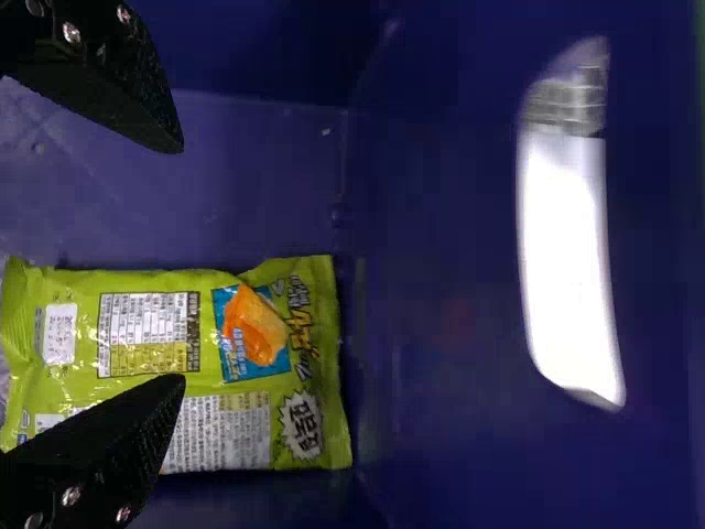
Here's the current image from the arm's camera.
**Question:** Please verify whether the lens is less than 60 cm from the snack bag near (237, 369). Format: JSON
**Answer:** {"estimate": true}

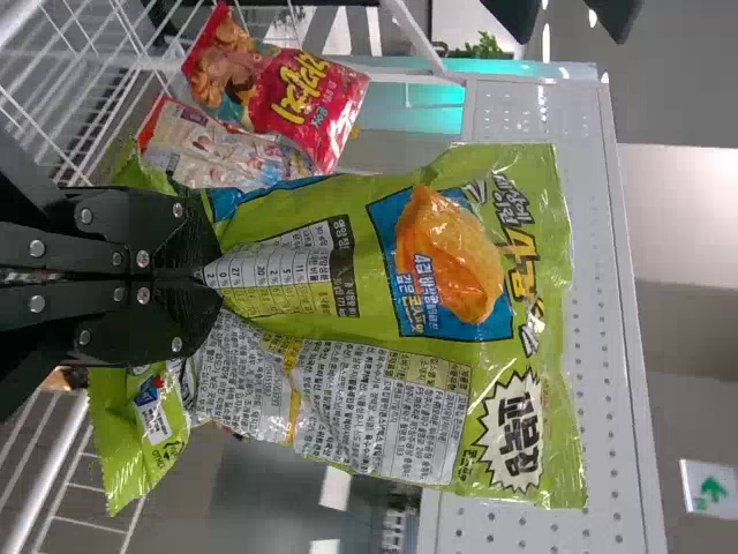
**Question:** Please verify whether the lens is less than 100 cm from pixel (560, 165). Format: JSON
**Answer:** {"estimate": true}

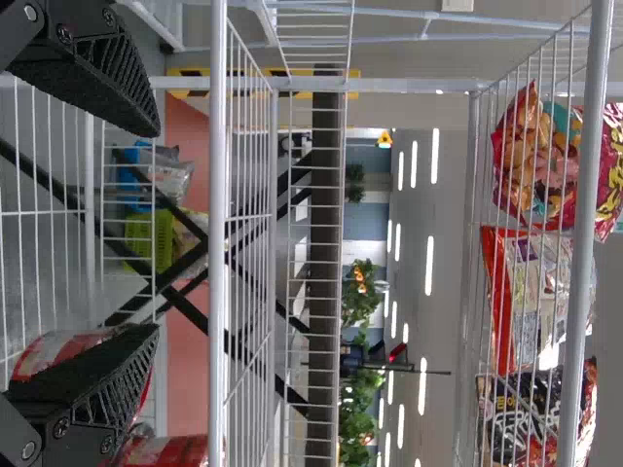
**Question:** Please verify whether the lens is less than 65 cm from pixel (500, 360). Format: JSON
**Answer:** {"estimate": true}

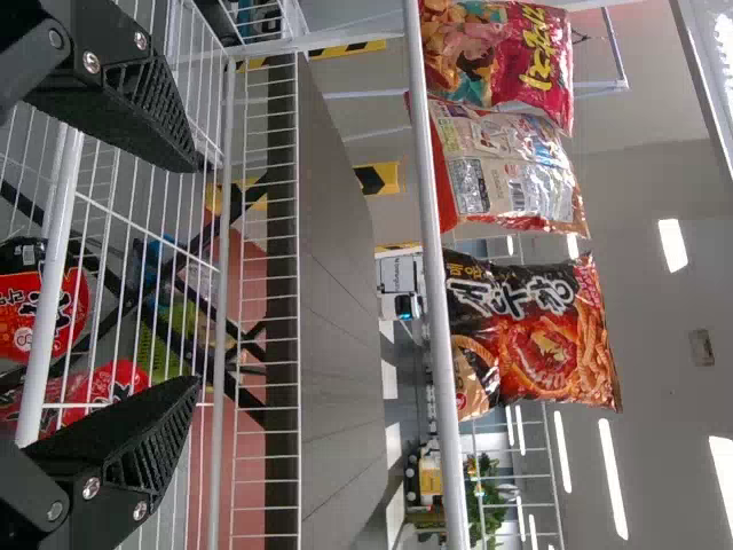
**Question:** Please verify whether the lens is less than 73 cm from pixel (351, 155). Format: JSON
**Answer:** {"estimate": false}

